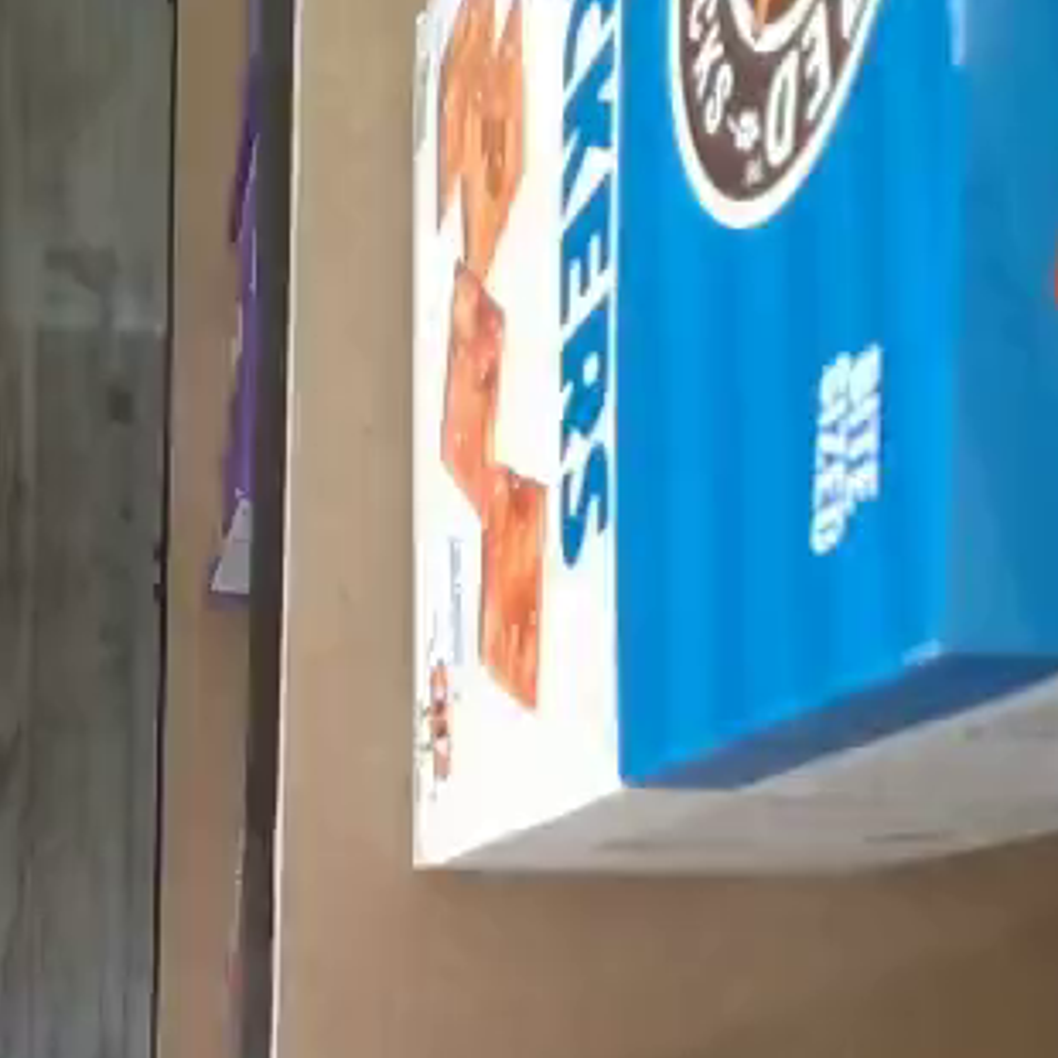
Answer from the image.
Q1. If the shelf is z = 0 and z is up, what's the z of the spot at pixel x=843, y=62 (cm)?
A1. 18.8 cm

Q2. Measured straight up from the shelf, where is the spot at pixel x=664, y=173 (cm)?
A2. 14.6 cm

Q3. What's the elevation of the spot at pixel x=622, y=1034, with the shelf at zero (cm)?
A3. 0.0 cm

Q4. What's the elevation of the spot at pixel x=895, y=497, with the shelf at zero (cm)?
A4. 20.1 cm

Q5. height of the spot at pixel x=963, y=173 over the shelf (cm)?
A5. 21.0 cm

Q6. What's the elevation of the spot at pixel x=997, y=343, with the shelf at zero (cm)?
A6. 21.1 cm

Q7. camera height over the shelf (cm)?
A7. 32.4 cm

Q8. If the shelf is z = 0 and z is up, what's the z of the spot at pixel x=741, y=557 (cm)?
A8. 17.0 cm

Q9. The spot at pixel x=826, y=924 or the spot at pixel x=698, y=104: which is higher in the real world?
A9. The spot at pixel x=698, y=104

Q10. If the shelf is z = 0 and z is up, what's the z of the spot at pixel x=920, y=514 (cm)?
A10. 20.6 cm

